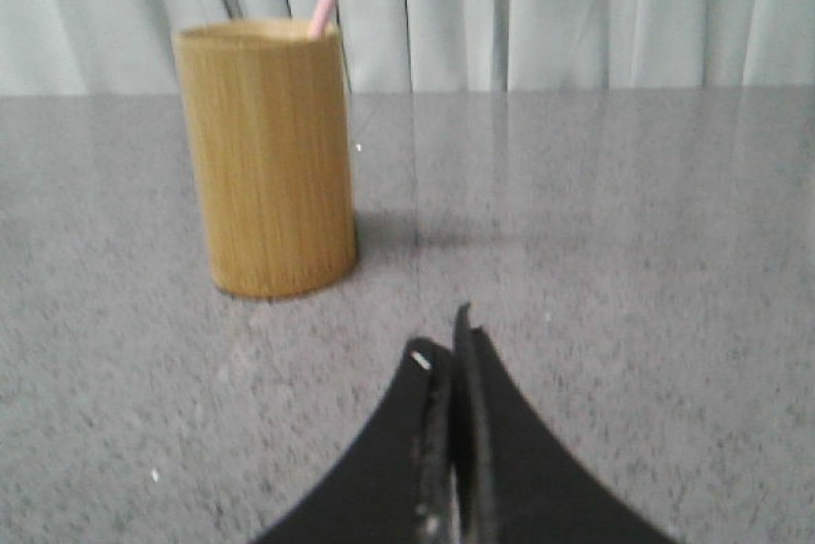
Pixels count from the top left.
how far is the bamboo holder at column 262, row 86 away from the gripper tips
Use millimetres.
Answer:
230 mm
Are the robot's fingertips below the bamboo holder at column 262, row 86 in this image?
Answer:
yes
